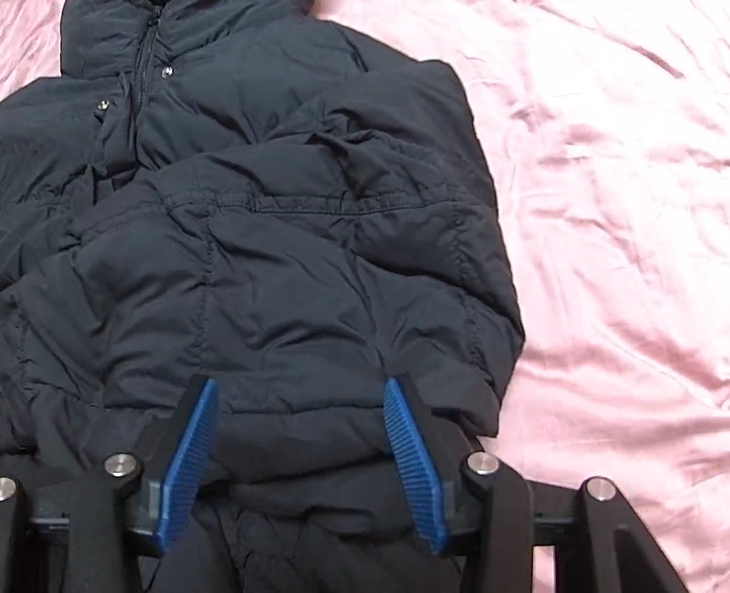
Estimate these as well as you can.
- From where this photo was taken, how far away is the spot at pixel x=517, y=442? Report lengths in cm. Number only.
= 21.5
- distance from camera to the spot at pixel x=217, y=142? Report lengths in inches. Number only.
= 9.9
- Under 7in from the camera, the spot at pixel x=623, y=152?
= Nope
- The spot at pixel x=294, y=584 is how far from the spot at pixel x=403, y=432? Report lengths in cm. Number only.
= 13.2
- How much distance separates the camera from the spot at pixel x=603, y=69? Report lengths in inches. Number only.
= 11.5
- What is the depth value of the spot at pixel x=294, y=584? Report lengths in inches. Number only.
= 6.5
